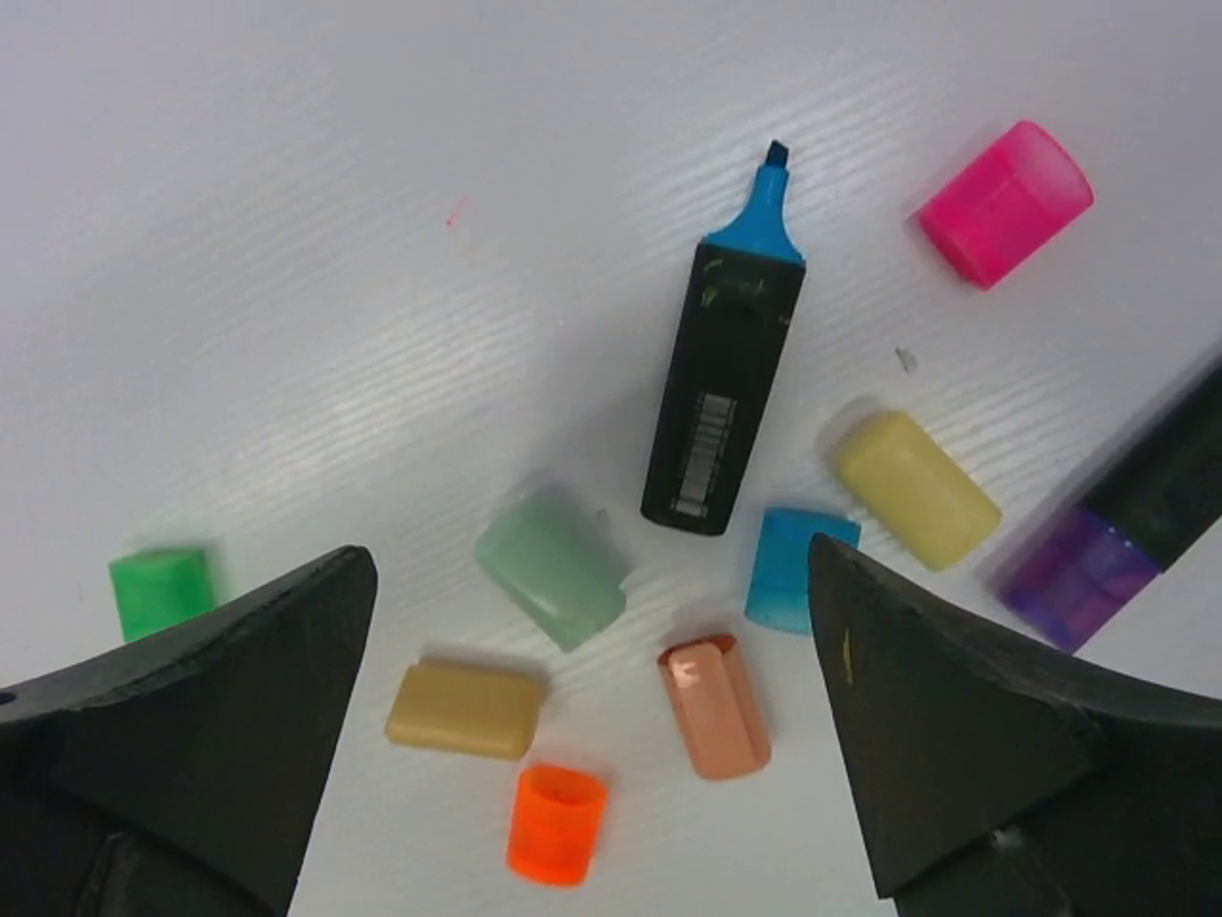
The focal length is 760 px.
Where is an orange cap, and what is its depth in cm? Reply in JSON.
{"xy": [558, 810], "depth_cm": 21.9}
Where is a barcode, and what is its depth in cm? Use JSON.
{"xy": [715, 411], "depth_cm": 19.2}
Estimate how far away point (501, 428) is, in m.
0.210
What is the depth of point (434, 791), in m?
0.234
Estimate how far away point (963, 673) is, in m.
0.083
